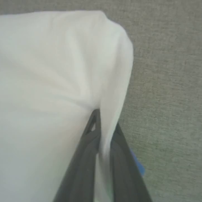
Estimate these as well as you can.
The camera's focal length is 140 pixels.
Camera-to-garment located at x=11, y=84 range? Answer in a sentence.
From where the picture was taken, the garment located at x=11, y=84 is about 12.9 cm away.
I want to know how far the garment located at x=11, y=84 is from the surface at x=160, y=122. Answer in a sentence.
The Euclidean distance from the garment located at x=11, y=84 to the surface at x=160, y=122 measures 13.9 cm.
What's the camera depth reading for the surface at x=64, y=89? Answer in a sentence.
The distance between the camera and the surface at x=64, y=89 comes out to 11.7 cm.
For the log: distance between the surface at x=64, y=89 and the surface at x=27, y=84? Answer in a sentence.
The vector from the surface at x=64, y=89 to the surface at x=27, y=84 has a length of 4.0 cm.
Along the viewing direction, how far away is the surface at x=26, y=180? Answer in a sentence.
As far as I can tell, the surface at x=26, y=180 is 11.8 cm from the camera.
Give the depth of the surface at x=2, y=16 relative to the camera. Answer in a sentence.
As far as I can tell, the surface at x=2, y=16 is 12.8 cm from the camera.
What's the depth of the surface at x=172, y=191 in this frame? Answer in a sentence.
From the viewpoint of this photo, the surface at x=172, y=191 is 11.5 cm away.
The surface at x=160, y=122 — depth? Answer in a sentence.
From the viewpoint of this photo, the surface at x=160, y=122 is 11.3 cm away.
